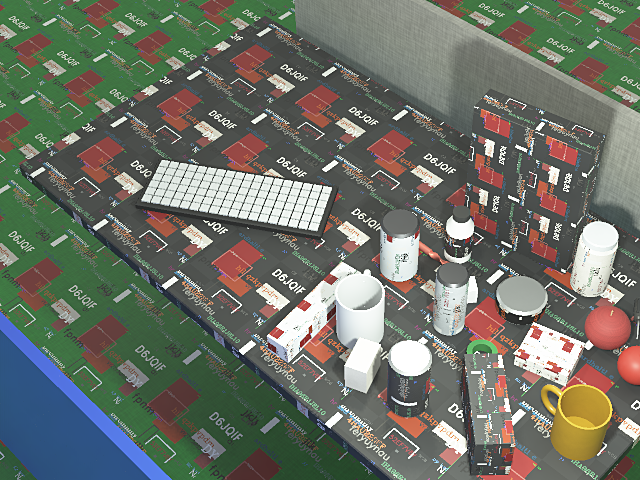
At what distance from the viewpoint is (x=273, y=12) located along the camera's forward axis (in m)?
3.366

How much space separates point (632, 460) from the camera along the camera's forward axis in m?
2.248

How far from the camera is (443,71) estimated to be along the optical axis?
2.156 meters

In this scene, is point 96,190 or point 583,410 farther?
point 96,190

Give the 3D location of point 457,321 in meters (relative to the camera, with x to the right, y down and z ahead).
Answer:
(0.225, 0.133, 1.699)

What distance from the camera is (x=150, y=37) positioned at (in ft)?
10.822

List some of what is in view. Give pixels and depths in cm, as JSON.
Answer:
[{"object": "can", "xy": [399, 245], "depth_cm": 173.3}, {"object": "bottle", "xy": [459, 235], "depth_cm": 177.9}]

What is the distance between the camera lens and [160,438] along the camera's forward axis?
2.322 meters

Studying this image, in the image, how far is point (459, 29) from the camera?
2049 millimetres

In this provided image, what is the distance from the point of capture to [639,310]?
1.728m

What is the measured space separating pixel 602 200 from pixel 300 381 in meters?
0.742

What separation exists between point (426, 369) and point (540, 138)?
1.345 ft

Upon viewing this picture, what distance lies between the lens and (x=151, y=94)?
2166 millimetres

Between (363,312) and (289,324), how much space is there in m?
0.138

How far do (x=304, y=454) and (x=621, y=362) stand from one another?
87.1 centimetres

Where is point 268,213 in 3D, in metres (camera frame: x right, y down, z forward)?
(-0.094, -0.049, 1.905)

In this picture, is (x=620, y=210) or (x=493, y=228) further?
(x=620, y=210)

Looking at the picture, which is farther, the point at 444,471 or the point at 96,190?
the point at 96,190
